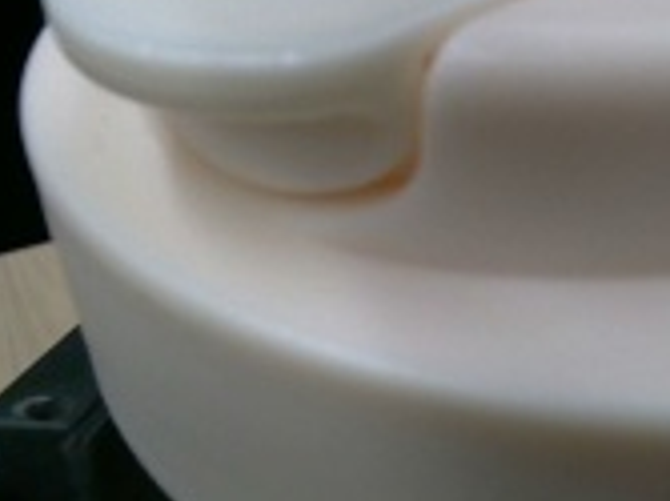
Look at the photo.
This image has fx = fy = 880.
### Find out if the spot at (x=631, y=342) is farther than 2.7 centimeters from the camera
yes

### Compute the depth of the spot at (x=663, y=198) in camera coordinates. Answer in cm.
5.0 centimeters

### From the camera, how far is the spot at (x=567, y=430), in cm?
4.5 centimeters

